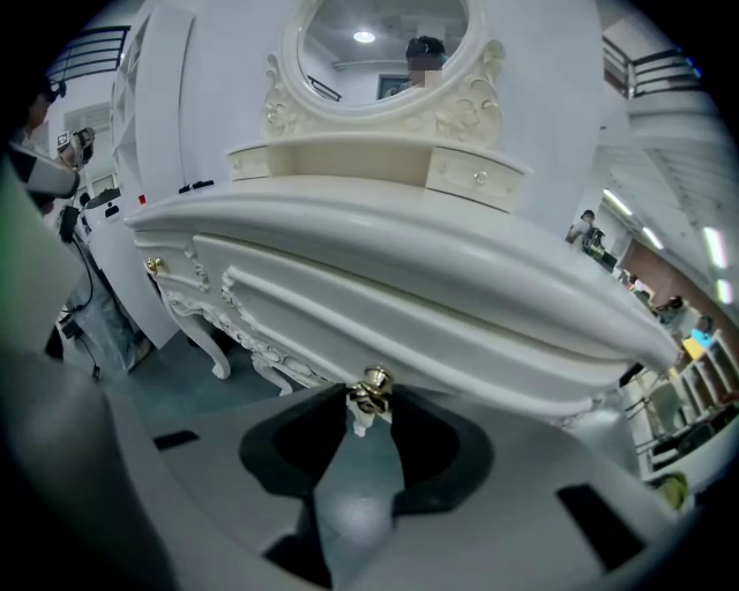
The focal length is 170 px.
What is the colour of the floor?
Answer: The floor is a greyish green.
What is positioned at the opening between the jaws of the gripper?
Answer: A gold-coloured drawer knob
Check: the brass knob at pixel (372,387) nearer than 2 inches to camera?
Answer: Nope.
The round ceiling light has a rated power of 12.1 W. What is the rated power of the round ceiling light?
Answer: The rated power of the round ceiling light is 12.1 W.
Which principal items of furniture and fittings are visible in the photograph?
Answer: Ornate dressing table, oval mirror, small drawers, shelving, railings, ceiling lights
